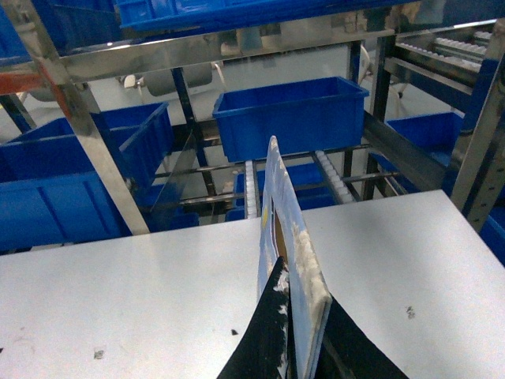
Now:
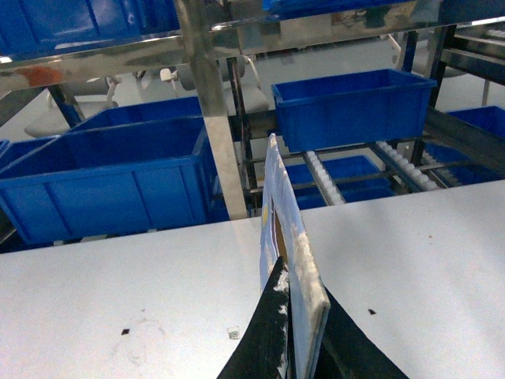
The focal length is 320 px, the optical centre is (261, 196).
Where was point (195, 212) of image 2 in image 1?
[108, 226]
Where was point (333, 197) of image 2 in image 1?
[251, 210]
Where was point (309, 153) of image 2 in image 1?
[247, 163]
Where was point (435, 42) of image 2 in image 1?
[379, 50]
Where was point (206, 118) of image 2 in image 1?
[82, 138]
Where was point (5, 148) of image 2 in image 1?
out of view
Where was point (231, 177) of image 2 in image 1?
[123, 194]
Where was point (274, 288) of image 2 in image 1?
on the gripper
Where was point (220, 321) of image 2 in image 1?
[90, 340]
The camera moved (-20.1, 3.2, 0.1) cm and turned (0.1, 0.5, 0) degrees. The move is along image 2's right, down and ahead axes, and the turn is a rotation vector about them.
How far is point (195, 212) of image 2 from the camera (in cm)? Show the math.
Same point in image 1: (108, 226)
Lens distortion: small
With the camera's turn undone = (108, 226) rotated by (-0.1, -0.5, 0) degrees = (105, 227)
Parallax in x = 105 - 195 = -90 px
Pixels from centre = 105 - 261 = -156 px
Depth = (focal length · move right - pixels from centre · move ahead) / parallax = (320 · (-20.1) - (-156) · 0.1) / (-90) = (-6432 - (-15.6)) / (-90) = -6416.4 / (-90) = 71.3 cm
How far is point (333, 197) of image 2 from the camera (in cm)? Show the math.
Same point in image 1: (251, 210)
Lens distortion: small
With the camera's turn undone = (251, 210) rotated by (-0.1, -0.5, 0) degrees = (248, 211)
Parallax in x = 248 - 333 = -85 px
Pixels from centre = 248 - 261 = -13 px
Depth = (focal length · move right - pixels from centre · move ahead) / parallax = (320 · (-20.1) - (-13) · 0.1) / (-85) = (-6432 - (-1.3)) / (-85) = -6430.7 / (-85) = 75.7 cm
